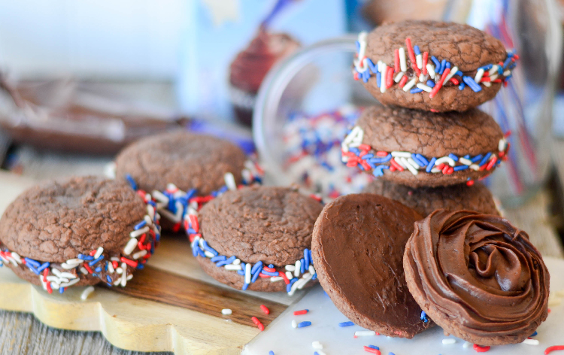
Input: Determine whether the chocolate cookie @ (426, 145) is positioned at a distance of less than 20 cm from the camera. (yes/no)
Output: no
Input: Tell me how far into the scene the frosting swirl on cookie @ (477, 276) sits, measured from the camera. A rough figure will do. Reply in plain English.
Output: The z-distance from the camera to the frosting swirl on cookie @ (477, 276) is 30 cm.
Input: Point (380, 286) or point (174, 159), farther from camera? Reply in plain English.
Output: Between point (380, 286) and point (174, 159), the object deeper in the scene is point (174, 159).
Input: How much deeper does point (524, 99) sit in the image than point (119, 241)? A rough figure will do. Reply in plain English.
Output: Point (524, 99) sits deeper in the scene than point (119, 241), by 9 cm.
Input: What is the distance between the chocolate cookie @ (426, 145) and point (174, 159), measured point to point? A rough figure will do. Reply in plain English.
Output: The vector from the chocolate cookie @ (426, 145) to point (174, 159) has a length of 13 cm.
